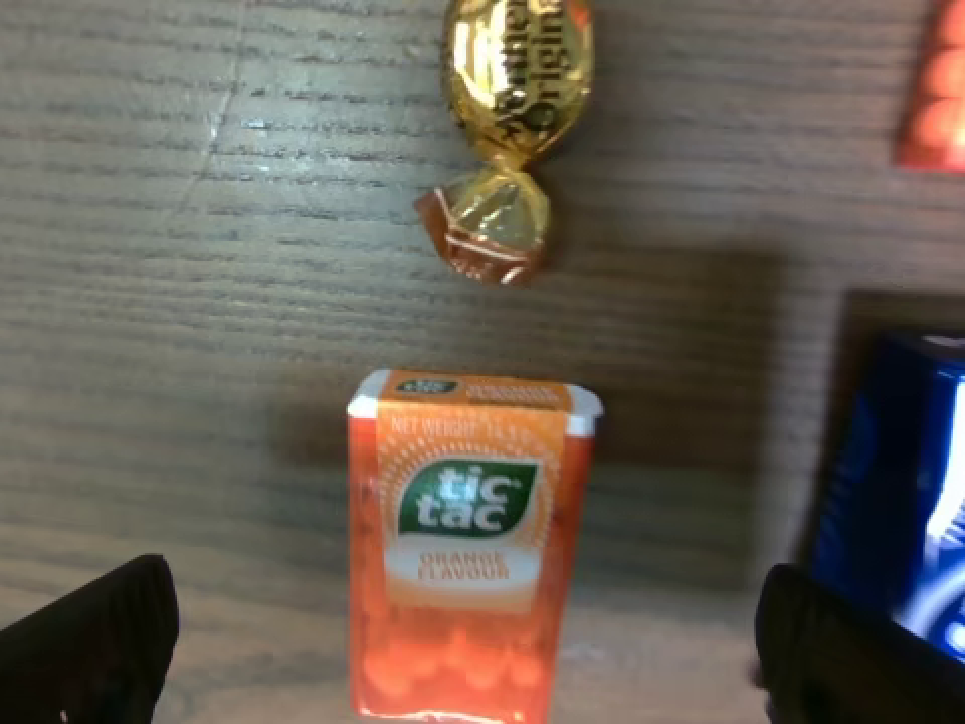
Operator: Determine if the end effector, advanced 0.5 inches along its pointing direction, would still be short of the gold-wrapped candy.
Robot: Yes.
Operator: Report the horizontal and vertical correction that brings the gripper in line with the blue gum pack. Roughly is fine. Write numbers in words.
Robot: Right three inches, then up one inch.
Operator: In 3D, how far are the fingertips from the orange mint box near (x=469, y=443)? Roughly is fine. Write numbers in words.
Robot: One inch.
